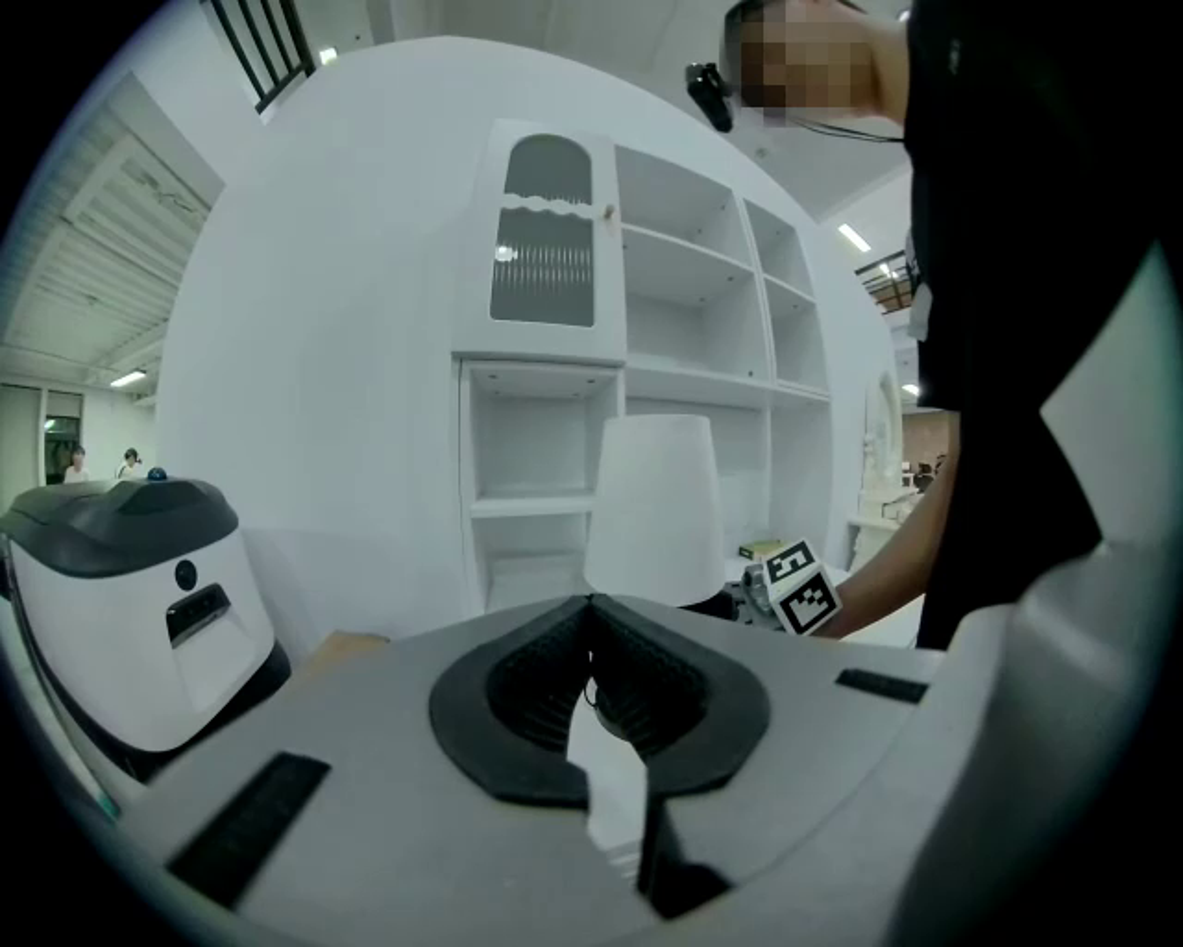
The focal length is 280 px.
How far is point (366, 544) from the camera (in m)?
0.461
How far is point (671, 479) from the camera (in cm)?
25.2
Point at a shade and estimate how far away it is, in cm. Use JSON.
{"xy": [655, 544], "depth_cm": 25.1}
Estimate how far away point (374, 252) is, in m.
0.425
